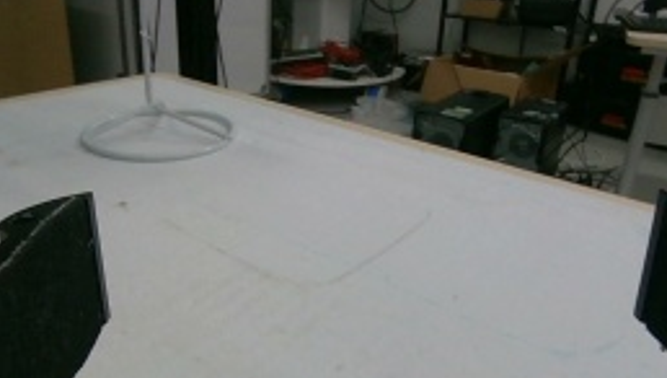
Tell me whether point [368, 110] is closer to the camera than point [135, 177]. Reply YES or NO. NO
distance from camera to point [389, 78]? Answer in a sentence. Point [389, 78] has a depth from the camera of 3.09 metres.
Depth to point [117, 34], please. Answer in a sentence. Looking through the camera, point [117, 34] is about 2.06 metres away.
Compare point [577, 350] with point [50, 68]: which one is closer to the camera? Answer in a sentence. Comparing how far point [577, 350] and point [50, 68] are from the camera, the nearer is point [577, 350].
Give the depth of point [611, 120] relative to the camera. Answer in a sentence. Point [611, 120] appears at a camera distance of 2.61 metres.
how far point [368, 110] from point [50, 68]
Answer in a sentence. Going straight from point [368, 110] to point [50, 68] covers 1.51 metres.
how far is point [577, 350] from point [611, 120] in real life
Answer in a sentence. Point [611, 120] and point [577, 350] are 2.64 metres apart.
